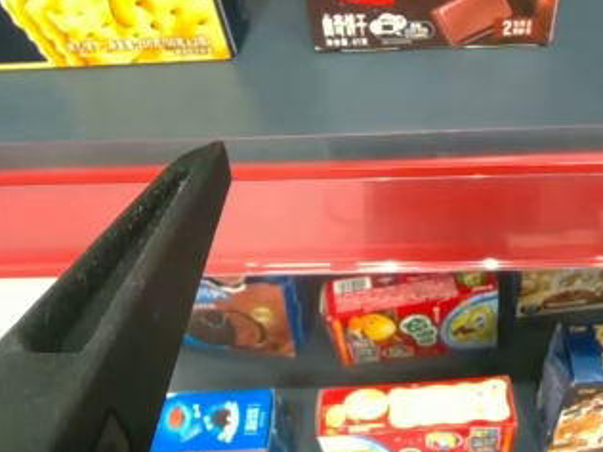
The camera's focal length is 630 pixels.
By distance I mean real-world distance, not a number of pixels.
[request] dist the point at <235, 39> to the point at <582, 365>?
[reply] approx. 13.6 in
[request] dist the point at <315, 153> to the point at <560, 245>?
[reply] approx. 3.4 in
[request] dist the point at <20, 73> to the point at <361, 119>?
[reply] approx. 5.5 in
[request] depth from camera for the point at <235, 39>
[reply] approx. 9.4 in
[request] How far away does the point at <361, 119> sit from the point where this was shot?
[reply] approx. 8.3 in
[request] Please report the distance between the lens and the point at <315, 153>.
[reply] approx. 8.4 in
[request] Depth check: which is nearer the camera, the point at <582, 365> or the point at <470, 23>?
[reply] the point at <470, 23>
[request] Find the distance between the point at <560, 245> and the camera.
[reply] approx. 7.6 in
